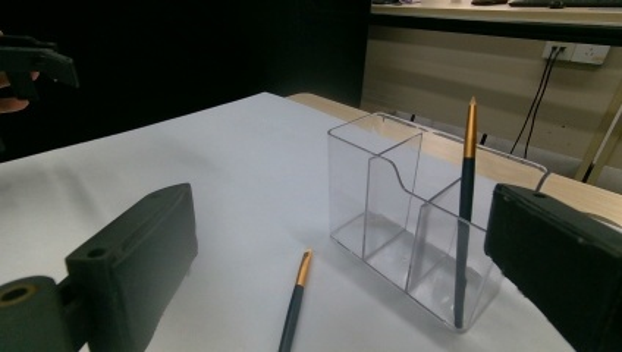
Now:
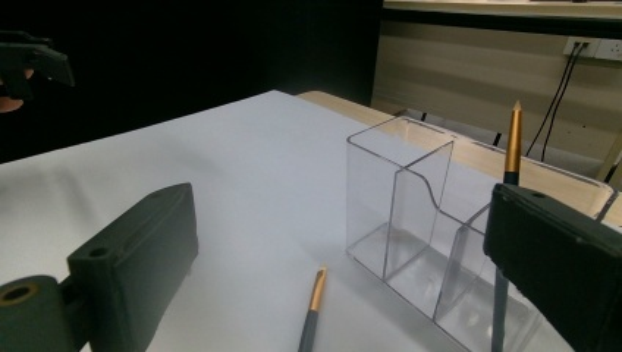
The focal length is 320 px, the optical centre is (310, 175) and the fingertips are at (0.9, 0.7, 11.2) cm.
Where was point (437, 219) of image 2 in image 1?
[411, 205]
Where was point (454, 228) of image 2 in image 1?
[418, 206]
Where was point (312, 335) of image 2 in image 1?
[298, 306]
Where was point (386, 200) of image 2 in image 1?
[363, 187]
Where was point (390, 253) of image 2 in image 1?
[368, 235]
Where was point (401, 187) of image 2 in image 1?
[374, 172]
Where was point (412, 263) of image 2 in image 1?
[390, 244]
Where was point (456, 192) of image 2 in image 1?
[429, 182]
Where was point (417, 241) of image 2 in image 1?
[394, 226]
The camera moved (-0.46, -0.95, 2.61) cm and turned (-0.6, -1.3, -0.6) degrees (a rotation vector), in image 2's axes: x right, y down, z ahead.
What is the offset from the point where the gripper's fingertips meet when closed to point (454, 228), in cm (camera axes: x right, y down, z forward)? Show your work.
Match in image 1: (418, 206)
Lens distortion: small
Without the rotation = (418, 206) rotated by (0.6, 1.3, 0.6) degrees = (426, 204)
Disparity in x = 426 − 454 = -28 px
Pixels from centre = 426 − 310 = 116 px
Depth = (focal length × move right − pixels from centre × move ahead) ÷ disparity = (320 × (-0.46) − 116 × 2.61) ÷ (-28) = (-147.2 − 302.76) ÷ (-28) = -449.96 ÷ (-28) = 16.1 cm
Right of the camera = (x − centre x) × depth ÷ focal length = (454 − 310) × 16.1 ÷ 320 = 7.2 cm
Down from the camera = (y − centre y) × depth ÷ focal length = (228 − 175) × 16.1 ÷ 320 = 2.7 cm
From the fingertips = (right, down, depth) − fingertips = (7.2, 2.7, 16.1) − (0.9, 0.7, 11.2) = (6.3, 2.0, 4.9) cm
Between the fingers? no
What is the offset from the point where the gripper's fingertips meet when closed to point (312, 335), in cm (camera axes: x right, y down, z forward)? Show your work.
Match in image 1: (298, 306)
Lens distortion: small
Without the rotation = (298, 306) rotated by (0.6, 1.3, 0.6) degrees = (304, 302)
Disparity in y = 302 − 335 = -33 px
Pixels from centre = 302 − 175 = 127 px
Depth = (focal length × move down − pixels from centre × move ahead) ÷ disparity = (320 × (-0.95) − 127 × 2.61) ÷ (-33) = (-304 − 331.47) ÷ (-33) = -635.47 ÷ (-33) = 19.3 cm
Right of the camera = (x − centre x) × depth ÷ focal length = (312 − 310) × 19.3 ÷ 320 = 0.1 cm
Down from the camera = (y − centre y) × depth ÷ focal length = (335 − 175) × 19.3 ÷ 320 = 9.7 cm
From the fingertips = (right, down, depth) − fingertips = (0.1, 9.7, 19.3) − (0.9, 0.7, 11.2) = (-0.8, 9.0, 8.1) cm
Between the fingers? no
